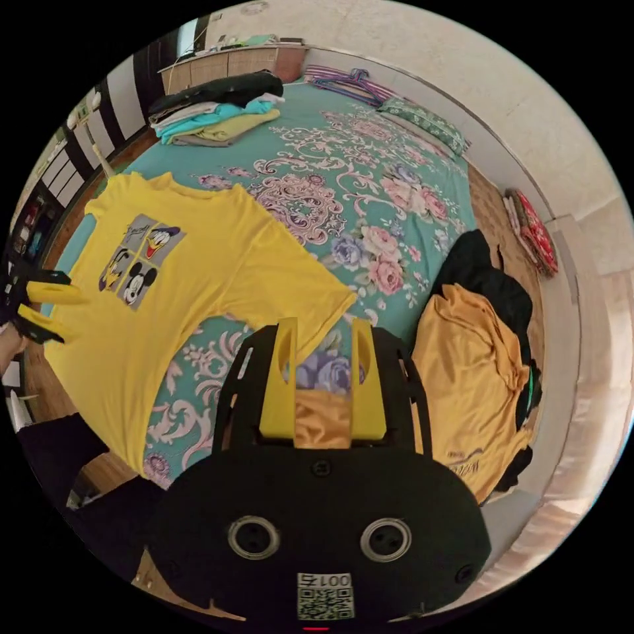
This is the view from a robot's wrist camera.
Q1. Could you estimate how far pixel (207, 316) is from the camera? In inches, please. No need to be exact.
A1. Looks like 11 in.

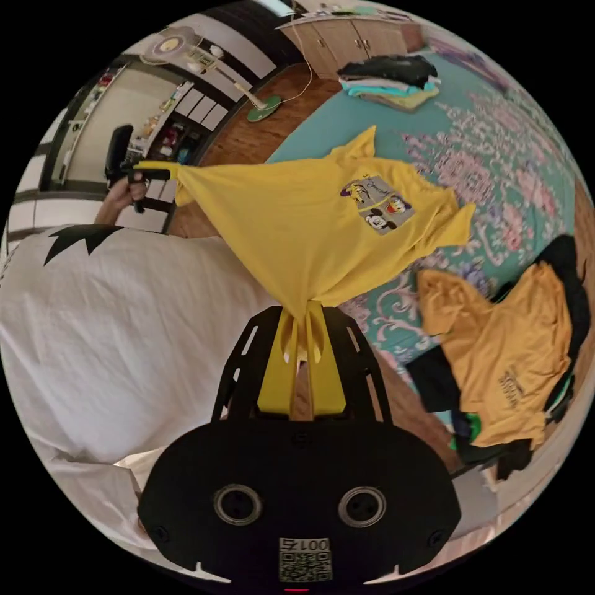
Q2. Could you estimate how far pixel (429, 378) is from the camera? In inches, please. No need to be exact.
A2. Looks like 16 in.

